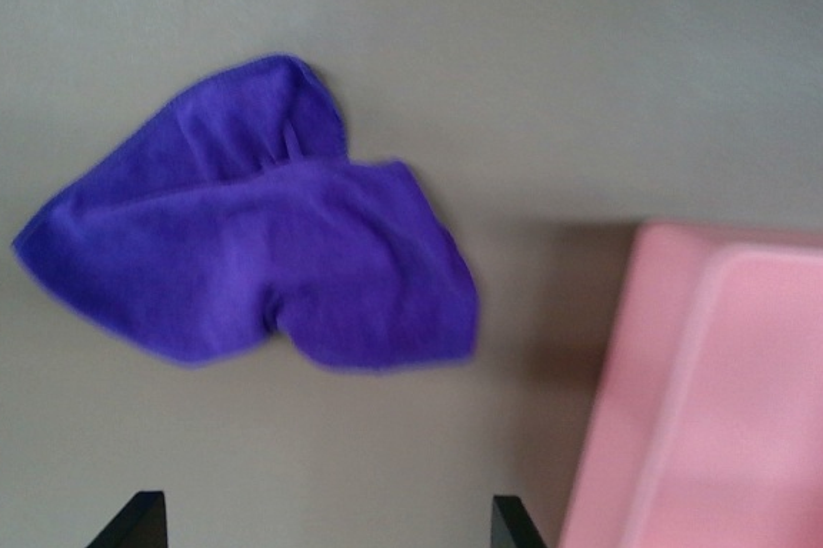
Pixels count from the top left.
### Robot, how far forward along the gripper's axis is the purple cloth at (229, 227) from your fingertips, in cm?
20.3 cm.

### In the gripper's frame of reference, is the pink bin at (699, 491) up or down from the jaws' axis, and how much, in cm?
Down: 11.5 cm.

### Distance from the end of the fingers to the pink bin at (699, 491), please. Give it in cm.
38.1 cm.

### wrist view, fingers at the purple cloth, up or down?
Up.

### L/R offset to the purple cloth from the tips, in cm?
Left: 7.8 cm.

